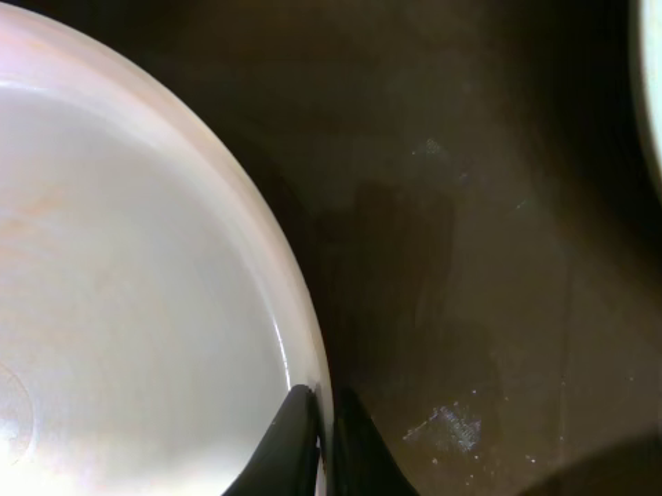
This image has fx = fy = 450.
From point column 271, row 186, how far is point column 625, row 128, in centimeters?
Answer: 7.9 cm
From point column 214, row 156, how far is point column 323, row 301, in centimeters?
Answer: 4.1 cm
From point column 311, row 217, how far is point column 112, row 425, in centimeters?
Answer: 7.0 cm
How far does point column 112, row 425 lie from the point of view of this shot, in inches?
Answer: 4.2 in
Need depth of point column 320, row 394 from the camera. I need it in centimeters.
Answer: 9.5 cm
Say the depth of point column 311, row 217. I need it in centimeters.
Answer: 10.5 cm
